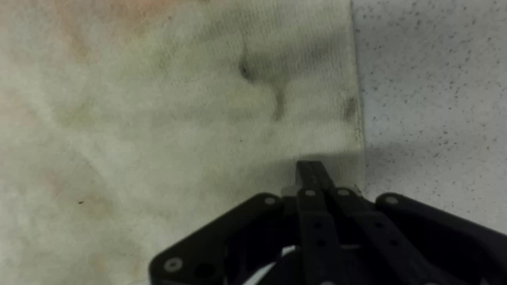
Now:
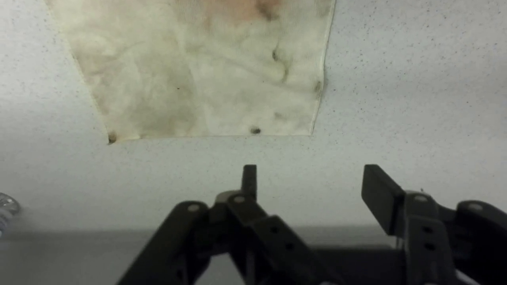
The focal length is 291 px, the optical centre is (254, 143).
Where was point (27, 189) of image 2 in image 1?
out of view
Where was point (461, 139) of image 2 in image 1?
out of view
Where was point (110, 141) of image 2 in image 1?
out of view
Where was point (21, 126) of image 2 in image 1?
out of view
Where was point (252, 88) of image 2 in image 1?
hidden
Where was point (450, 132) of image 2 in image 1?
out of view
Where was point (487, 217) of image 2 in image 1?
on the gripper
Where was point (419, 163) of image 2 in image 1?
out of view
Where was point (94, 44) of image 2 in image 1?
out of view
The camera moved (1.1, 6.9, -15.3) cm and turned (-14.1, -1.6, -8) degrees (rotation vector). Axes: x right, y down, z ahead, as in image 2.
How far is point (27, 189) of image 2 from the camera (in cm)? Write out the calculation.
Match in image 1: out of view, so can't triangulate
Depth ≈ 52.8 cm
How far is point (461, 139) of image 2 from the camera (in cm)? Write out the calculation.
Match in image 1: out of view, so can't triangulate
Depth ≈ 43.5 cm
